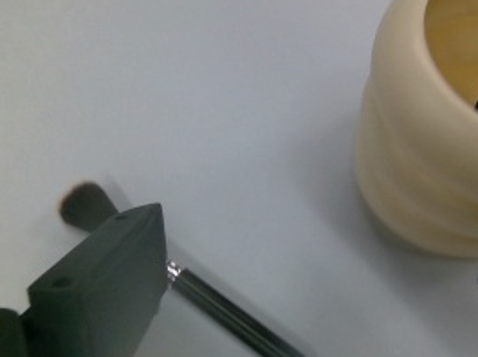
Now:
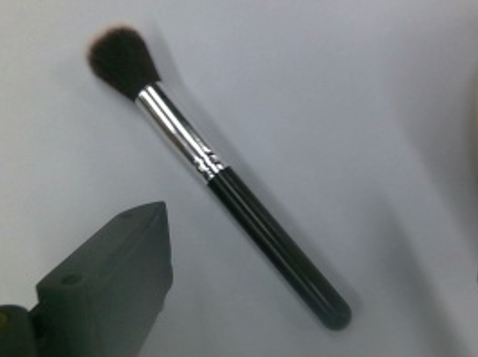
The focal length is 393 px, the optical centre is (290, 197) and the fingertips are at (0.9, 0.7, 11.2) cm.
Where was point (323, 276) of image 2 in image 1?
[278, 336]
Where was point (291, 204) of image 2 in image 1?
[242, 286]
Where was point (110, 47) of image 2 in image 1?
[77, 199]
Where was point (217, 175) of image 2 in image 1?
[178, 277]
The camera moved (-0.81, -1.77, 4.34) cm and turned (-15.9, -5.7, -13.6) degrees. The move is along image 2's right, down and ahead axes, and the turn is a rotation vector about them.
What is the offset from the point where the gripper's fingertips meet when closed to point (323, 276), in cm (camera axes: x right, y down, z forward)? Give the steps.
Match in image 1: (278, 336)
Lens distortion: small
Without the rotation = (278, 336) rotated by (15.9, 5.7, 13.6) degrees = (299, 221)
Parallax in y = 221 − 276 = -55 px
Pixels from centre = 221 − 197 = 24 px
Depth = (focal length × move down − pixels from centre × move ahead) ÷ parallax = (393 × (-1.77) − 24 × 4.34) ÷ (-55) = (-695.61 − 104.16) ÷ (-55) = -799.77 ÷ (-55) = 14.5 cm
Right of the camera = (x − centre x) × depth ÷ focal length = (323 − 290) × 14.5 ÷ 393 = 1.2 cm
Down from the camera = (y − centre y) × depth ÷ focal length = (276 − 197) × 14.5 ÷ 393 = 2.9 cm
From the fingertips = (right, down, depth) − fingertips = (1.2, 2.9, 14.5) − (0.9, 0.7, 11.2) = (0.3, 2.2, 3.3) cm
Is that point where the fingertips would close? no
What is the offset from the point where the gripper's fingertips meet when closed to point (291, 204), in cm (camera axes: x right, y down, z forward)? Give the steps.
Match in image 1: (242, 286)
Lens distortion: small
Without the rotation = (242, 286) rotated by (15.9, 5.7, 13.6) degrees = (276, 167)
Parallax in y = 167 − 204 = -37 px
Pixels from centre = 167 − 197 = -30 px
Depth = (focal length × move down − pixels from centre × move ahead) ÷ parallax = (393 × (-1.77) − (-30) × 4.34) ÷ (-37) = (-695.61 − (-130.2)) ÷ (-37) = -565.41 ÷ (-37) = 15.3 cm
Right of the camera = (x − centre x) × depth ÷ focal length = (291 − 290) × 15.3 ÷ 393 = 0.0 cm
Down from the camera = (y − centre y) × depth ÷ focal length = (204 − 197) × 15.3 ÷ 393 = 0.3 cm
From the fingertips = (right, down, depth) − fingertips = (0.0, 0.3, 15.3) − (0.9, 0.7, 11.2) = (-0.9, -0.4, 4.1) cm
Is that point where the fingertips would close? no
